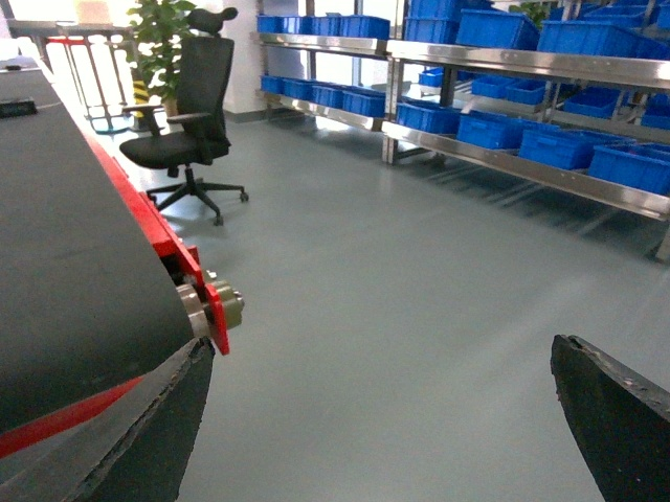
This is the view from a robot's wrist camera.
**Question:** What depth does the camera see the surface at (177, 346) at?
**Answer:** approximately 0.5 m

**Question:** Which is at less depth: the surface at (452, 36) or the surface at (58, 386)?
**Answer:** the surface at (58, 386)

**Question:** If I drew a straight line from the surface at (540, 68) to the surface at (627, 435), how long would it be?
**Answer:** approximately 2.5 m

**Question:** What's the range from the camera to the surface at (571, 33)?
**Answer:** approximately 2.1 m

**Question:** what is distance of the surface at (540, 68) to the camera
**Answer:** approximately 2.1 m

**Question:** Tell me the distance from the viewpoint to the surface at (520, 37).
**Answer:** approximately 2.2 m

